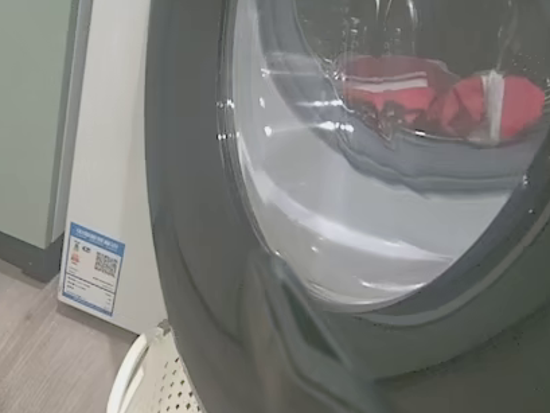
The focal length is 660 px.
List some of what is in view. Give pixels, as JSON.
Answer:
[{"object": "red clothes", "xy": [439, 101]}]

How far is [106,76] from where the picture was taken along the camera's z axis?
636 millimetres

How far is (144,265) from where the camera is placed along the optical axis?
0.736 metres

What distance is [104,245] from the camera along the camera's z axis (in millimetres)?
734

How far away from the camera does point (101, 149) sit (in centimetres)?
67.6

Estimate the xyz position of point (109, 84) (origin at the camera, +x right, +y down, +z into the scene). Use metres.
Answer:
(-0.162, -0.122, 0.639)

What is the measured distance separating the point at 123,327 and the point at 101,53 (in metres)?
0.338

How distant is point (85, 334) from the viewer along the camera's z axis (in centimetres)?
80.3

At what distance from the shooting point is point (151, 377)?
0.630 metres

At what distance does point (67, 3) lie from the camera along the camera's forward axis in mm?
624

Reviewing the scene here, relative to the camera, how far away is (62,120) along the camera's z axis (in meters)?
0.684

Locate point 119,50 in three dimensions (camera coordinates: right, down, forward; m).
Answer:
(-0.148, -0.150, 0.621)
